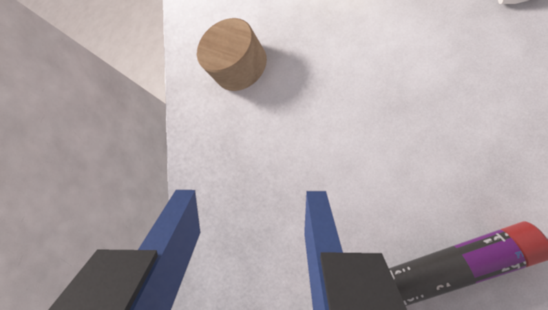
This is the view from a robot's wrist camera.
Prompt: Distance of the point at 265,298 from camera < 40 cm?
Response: Yes

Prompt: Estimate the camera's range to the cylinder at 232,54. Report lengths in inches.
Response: 8.0

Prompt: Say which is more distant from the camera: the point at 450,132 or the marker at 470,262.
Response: point at 450,132

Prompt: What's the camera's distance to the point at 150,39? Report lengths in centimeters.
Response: 176.2

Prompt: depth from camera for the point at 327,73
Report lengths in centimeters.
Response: 20.5

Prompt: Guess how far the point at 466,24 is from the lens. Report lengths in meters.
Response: 0.183

